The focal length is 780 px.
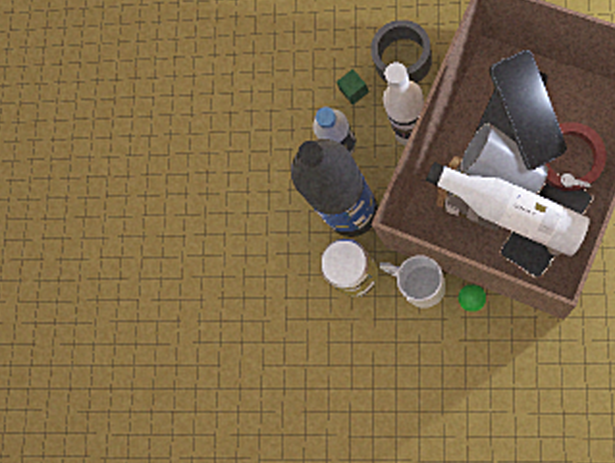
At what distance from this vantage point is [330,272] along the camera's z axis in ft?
3.793

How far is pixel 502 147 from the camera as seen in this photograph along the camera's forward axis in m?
1.076

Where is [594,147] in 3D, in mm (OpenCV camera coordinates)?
(446, -131, 1178)

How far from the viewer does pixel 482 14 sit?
1.221 metres

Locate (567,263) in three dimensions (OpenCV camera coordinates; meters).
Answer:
(0.404, 0.049, 1.184)

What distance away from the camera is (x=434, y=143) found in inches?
49.90

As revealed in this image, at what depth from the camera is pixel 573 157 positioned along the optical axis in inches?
47.89

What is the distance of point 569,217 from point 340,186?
1.054 feet

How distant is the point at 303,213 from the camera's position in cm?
130.2

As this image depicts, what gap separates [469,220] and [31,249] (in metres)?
0.749

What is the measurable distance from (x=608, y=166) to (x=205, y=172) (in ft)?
2.187

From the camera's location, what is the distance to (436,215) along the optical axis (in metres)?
1.247

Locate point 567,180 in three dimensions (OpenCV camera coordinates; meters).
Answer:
(0.400, -0.079, 1.171)

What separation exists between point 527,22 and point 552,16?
0.057 metres

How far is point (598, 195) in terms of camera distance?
3.920ft

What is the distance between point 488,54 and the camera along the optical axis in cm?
128.5
